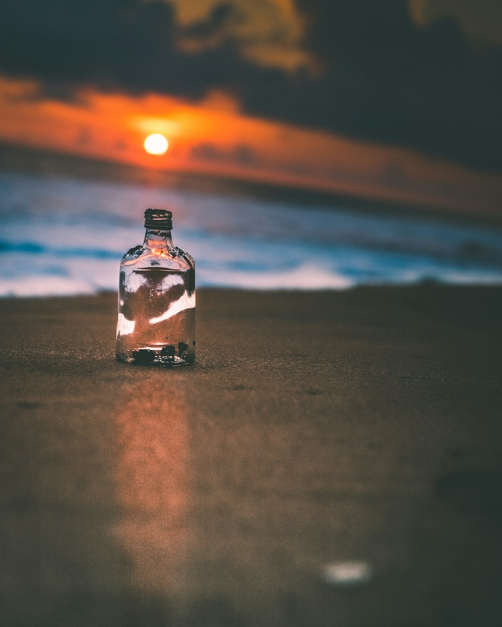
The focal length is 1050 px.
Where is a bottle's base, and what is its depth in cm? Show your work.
Location: (155, 358)
Edges: (117, 356), (193, 360)
Span in the image = √((193 - 117)² + (360 - 356)²) = 76 px
Actual span ≈ 7.3 cm
Distance from the camera = focal length · actual span / span in the image = 1050 · 7.3 / 76 = 100.9 cm
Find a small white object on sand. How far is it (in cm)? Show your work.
Location: (347, 573)
Edges: (323, 574), (371, 572)
Span in the image = √((371 - 323)² + (574 - 572)²) = 48 px
Actual span ≈ 3.0 cm
Distance from the camera = focal length · actual span / span in the image = 1050 · 3.0 / 48 = 65.6 cm
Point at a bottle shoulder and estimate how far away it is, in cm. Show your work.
Location: (157, 258)
Edges: (122, 257), (193, 260)
Span in the image = √((193 - 122)² + (260 - 257)²) = 71 px
Actual span ≈ 6.8 cm
Distance from the camera = focal length · actual span / span in the image = 1050 · 6.8 / 71 = 100.6 cm
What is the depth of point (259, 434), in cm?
79.6
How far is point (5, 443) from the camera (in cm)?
76.0
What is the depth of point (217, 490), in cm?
70.5
